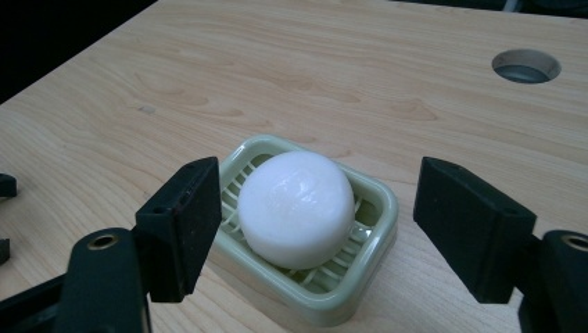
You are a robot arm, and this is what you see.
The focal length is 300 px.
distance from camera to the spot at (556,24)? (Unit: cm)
It's roughly 28.7 cm from the lens.
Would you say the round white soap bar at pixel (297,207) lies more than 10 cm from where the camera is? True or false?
true
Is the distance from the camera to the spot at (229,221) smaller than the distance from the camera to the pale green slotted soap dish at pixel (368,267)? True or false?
false
